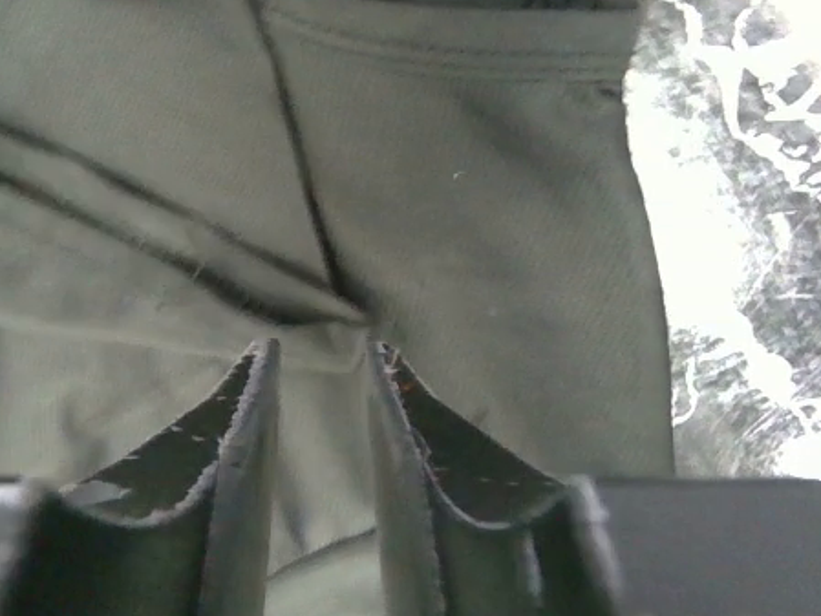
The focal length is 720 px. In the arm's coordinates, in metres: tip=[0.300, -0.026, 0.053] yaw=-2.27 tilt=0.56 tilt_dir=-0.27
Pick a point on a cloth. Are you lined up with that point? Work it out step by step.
Cloth: pixel (112, 103)
Going straight down, the gripper lands at: (363, 281)
Error right in the image ≈ -0.066 m
Error up in the image ≈ 0.044 m
Image right, in the arm's axes = (cos(yaw), sin(yaw)) = (cos(-2.27), sin(-2.27)) = (-0.644, -0.765)
Image up, in the arm's axes = (-sin(yaw), cos(yaw)) = (0.765, -0.644)
Move = error right · image right + error up · image up = -0.066 · (-0.644, -0.765) + 0.044 · (0.765, -0.644) = (0.076, 0.022) m
Goal = tip + move = (0.300, -0.026) + (0.076, 0.022) = (0.376, -0.004) m
Distance to move = √(0.076² + 0.022²) = 0.079 m
Lined up (within 0.02 m)? 0.079 ≥ 0.02, so no
